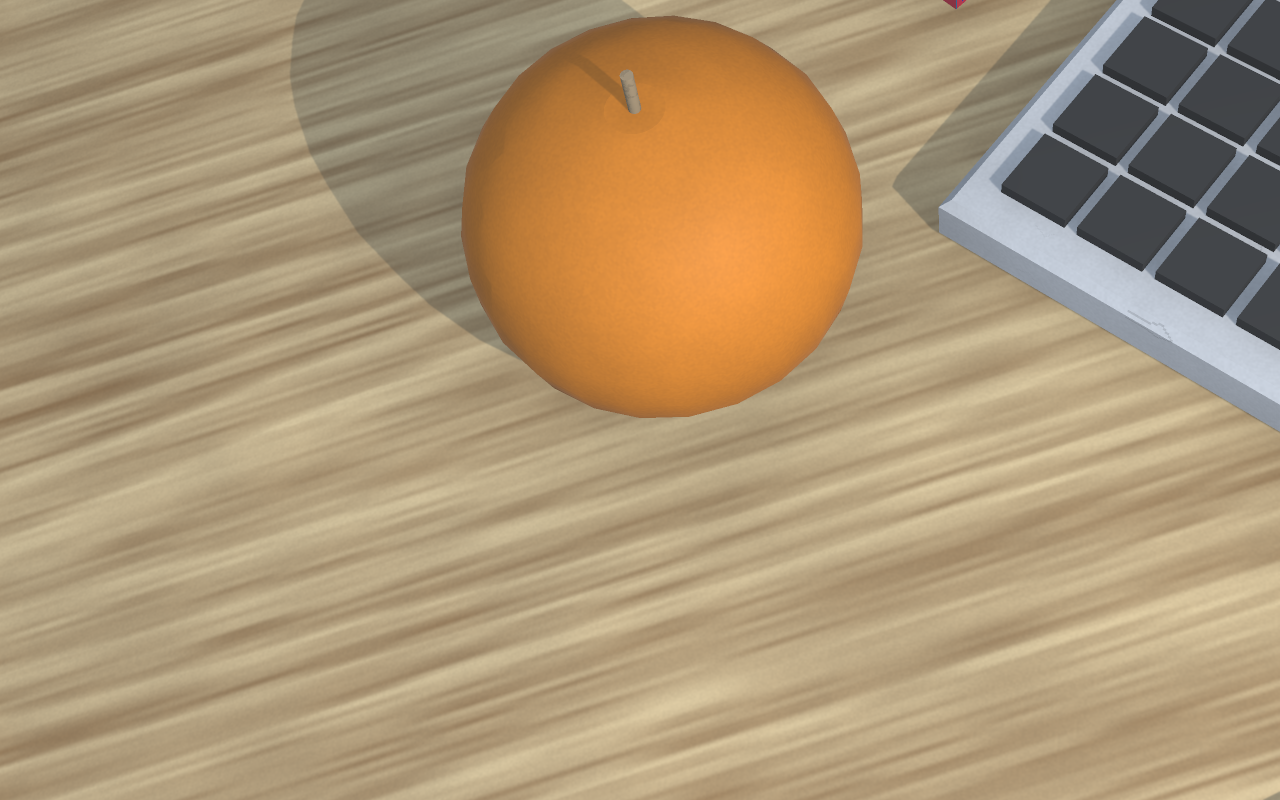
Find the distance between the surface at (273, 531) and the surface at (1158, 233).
19.7 cm.
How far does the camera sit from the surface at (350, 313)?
44.3 cm.
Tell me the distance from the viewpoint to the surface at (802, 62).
45.8 cm.
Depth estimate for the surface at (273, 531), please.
41.9 cm.
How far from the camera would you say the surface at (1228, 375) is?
39.1 cm.
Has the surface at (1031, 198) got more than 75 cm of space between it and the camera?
No.
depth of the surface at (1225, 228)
40.4 cm.
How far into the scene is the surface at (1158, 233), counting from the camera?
40.3 cm.
